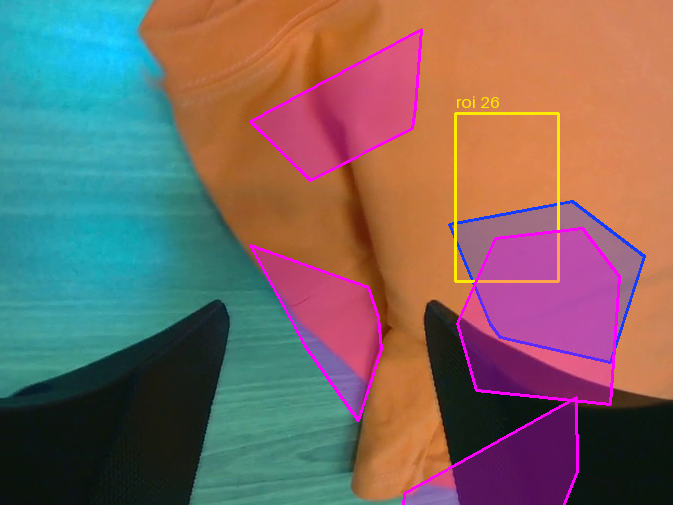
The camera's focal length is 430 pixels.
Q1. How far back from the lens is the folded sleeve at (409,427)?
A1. roughly 24.7 cm

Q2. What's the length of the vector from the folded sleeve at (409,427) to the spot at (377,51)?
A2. roughly 20.1 cm

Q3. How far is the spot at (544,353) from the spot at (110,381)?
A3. roughly 27.4 cm

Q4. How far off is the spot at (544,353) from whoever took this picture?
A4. roughly 28.1 cm

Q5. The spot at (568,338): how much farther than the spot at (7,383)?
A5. roughly 8.7 cm

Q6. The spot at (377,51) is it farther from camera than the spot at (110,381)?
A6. yep

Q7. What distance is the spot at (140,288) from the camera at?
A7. roughly 19.7 cm

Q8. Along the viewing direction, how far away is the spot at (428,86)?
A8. roughly 19.8 cm

